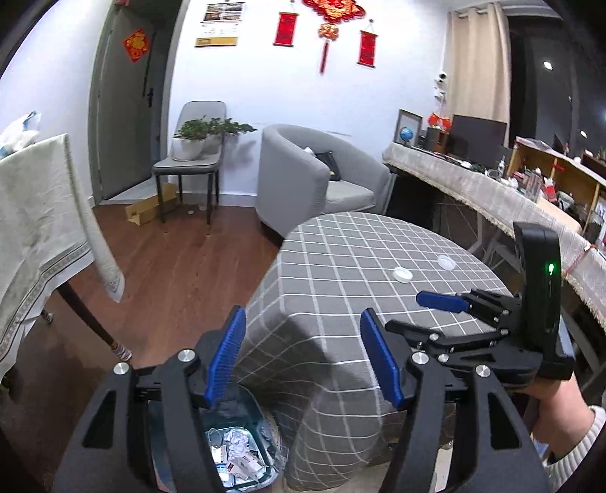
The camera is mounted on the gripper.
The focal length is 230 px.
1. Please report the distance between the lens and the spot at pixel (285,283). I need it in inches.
approximately 11.6 in
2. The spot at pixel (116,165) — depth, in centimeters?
approximately 165.8 cm
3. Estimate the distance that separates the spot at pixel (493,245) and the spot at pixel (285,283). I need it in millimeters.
approximately 1338 mm
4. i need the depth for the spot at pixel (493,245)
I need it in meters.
approximately 1.004 m
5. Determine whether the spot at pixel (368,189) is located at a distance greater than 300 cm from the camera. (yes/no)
no
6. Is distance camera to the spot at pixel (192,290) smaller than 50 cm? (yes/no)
no
